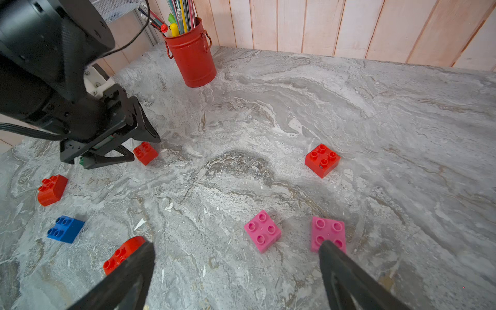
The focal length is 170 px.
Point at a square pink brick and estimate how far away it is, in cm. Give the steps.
Position in the image: (262, 229)
Opposite edges: (252, 240), (273, 222)
Apparent span = √((273 - 252)² + (240 - 222)²) = 28 px
True span ≈ 3.2 cm
Depth = focal length · true span / apparent span = 170 · 3.2 / 28 = 19.4 cm
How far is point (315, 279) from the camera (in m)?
0.184
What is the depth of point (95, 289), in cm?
6.4
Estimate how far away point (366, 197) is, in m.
0.217
